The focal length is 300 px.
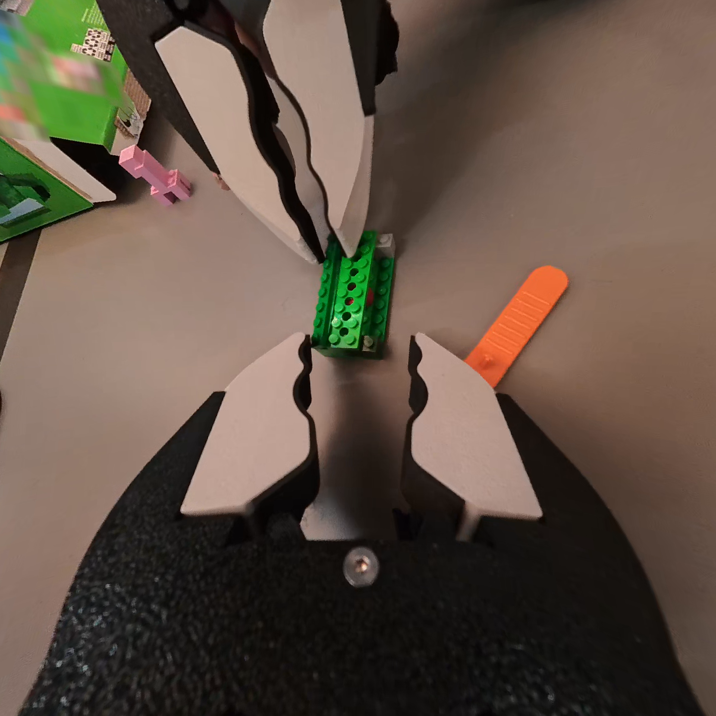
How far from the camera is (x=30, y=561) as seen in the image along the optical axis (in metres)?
0.177

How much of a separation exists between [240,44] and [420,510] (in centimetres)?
16.2

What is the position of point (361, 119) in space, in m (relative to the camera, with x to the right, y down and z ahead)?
(0.001, -0.086, 0.108)

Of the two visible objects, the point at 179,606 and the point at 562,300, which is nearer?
the point at 179,606

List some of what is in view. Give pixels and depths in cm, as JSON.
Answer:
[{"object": "green lego assembly", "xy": [354, 298], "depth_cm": 14.5}, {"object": "orange brick separator", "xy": [517, 325], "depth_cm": 13.1}]

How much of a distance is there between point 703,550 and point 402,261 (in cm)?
15.9

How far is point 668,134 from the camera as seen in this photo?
0.462 ft

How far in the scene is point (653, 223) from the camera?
131 mm

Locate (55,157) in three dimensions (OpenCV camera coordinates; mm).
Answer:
(-220, -146, 219)

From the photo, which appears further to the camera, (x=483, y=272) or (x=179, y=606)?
(x=483, y=272)

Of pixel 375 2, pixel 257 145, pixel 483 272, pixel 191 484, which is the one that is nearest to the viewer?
pixel 191 484

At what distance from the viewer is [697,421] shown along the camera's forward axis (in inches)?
4.24

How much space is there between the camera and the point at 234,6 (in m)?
0.108

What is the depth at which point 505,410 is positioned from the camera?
0.283 ft

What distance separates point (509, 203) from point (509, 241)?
0.023 metres

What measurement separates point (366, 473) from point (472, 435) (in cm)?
7.1

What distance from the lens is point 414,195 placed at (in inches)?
6.86

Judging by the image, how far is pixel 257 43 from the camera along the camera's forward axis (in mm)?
122
